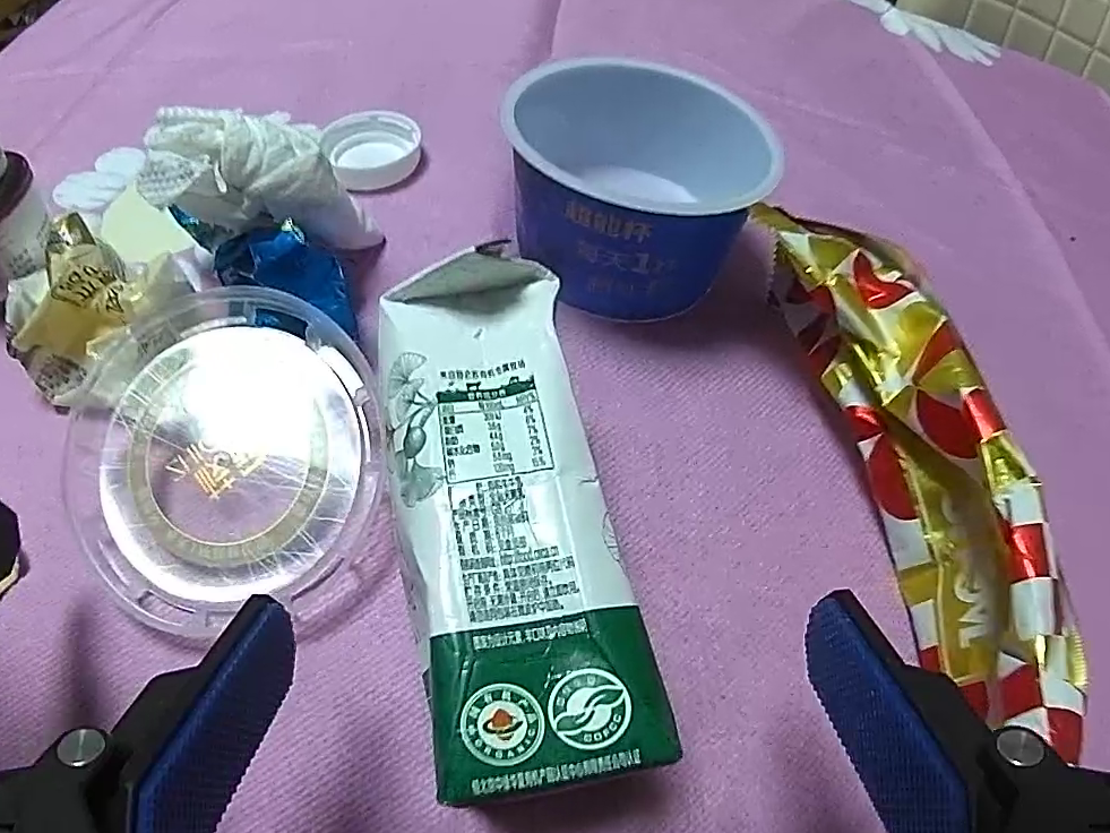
- need width of the flattened white-and-green milk carton @ (x=517, y=535)
Measure in centimetres. Reply in plain English.
- To fit around the flattened white-and-green milk carton @ (x=517, y=535), the fingers should spread 3.7 cm.
- distance camera the gold-red wrapper @ (x=947, y=445)
Measure in centimetres. Reply in plain English.
- The camera is separated from the gold-red wrapper @ (x=947, y=445) by 15.4 cm.
